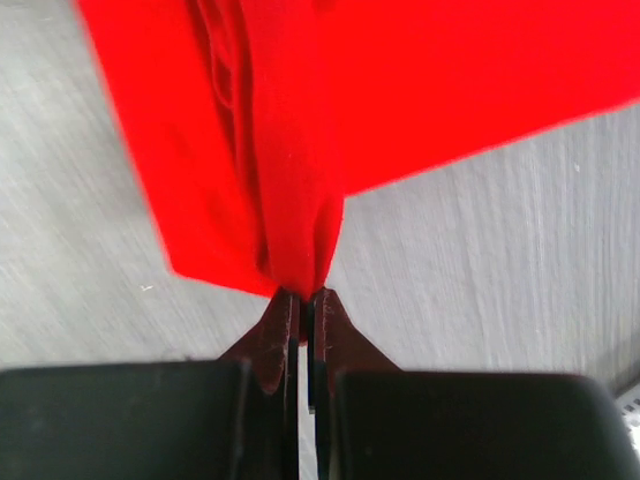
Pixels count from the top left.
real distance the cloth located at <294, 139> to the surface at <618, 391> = 426 mm
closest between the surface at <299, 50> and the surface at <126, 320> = the surface at <299, 50>
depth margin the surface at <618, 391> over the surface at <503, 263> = 122 mm
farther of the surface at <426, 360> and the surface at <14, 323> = the surface at <426, 360>
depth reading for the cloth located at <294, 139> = 163 mm
